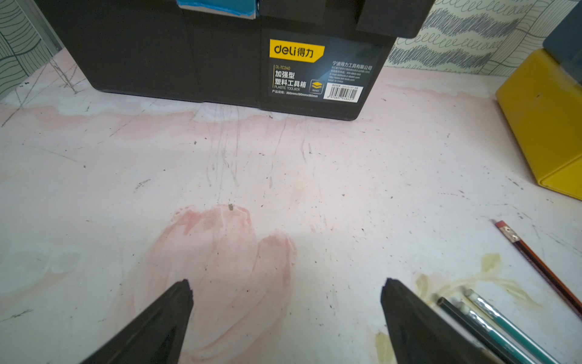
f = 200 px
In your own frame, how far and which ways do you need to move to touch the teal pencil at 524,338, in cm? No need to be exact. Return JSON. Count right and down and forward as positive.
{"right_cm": 17, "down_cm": 7, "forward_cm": 2}
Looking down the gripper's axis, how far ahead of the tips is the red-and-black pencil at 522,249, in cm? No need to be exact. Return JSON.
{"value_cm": 8}
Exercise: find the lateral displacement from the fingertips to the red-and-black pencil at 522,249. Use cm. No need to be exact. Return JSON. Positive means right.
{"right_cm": 21}
